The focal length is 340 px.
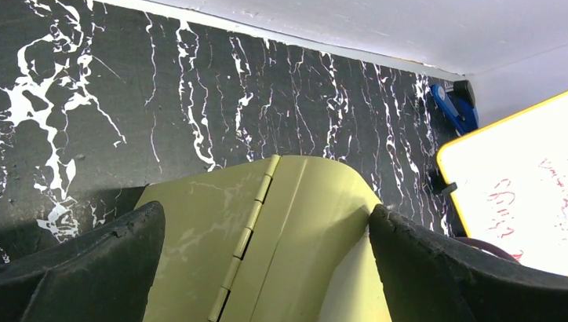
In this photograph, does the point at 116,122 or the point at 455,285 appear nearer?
the point at 455,285

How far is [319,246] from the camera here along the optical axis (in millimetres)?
136

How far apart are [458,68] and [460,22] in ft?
0.85

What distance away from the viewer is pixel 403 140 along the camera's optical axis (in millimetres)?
579

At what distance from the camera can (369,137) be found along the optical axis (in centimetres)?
51.3

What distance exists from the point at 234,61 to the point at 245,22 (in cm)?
5.3

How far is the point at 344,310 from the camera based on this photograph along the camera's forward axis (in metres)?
0.14

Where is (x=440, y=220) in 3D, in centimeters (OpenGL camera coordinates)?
(28.7, -10.9, -62.9)

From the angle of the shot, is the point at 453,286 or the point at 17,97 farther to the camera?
the point at 17,97

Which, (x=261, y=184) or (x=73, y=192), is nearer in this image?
(x=261, y=184)

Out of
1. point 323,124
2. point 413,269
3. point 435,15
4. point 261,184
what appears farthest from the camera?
point 435,15

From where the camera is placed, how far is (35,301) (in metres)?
0.06

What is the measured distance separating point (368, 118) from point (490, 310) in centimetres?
46.5

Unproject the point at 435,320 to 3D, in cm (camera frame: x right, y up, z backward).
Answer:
(4.1, -4.3, -9.2)

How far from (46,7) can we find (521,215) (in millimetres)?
745

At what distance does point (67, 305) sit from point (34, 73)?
0.767ft

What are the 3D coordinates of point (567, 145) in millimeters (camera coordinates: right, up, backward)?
(472, 25, -577)

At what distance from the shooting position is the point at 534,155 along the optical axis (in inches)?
23.15

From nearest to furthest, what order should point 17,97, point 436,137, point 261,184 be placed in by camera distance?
1. point 261,184
2. point 17,97
3. point 436,137

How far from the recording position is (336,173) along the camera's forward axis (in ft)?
0.48

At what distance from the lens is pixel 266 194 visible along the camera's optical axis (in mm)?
157

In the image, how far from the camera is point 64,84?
0.825 ft

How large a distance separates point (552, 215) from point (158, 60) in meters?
0.69
